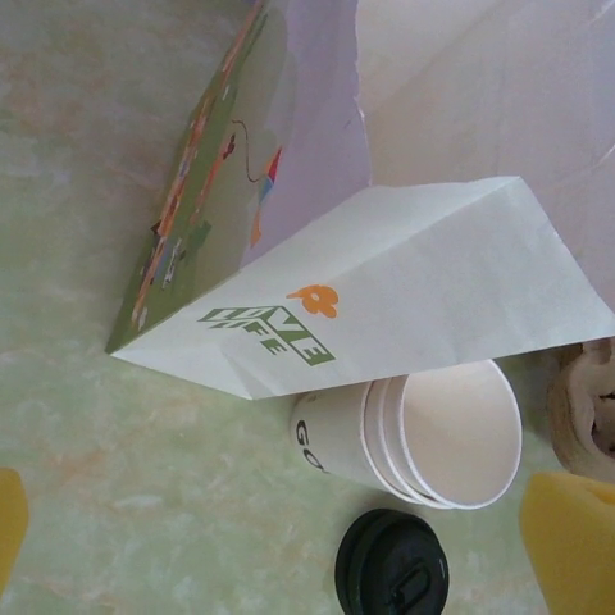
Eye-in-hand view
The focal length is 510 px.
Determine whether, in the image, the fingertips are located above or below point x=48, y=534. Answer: above
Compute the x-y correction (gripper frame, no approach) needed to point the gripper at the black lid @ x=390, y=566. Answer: right: 8.2 cm and down: 25.5 cm
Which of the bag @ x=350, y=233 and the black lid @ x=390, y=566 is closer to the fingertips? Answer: the bag
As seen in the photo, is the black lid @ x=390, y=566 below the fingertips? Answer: yes
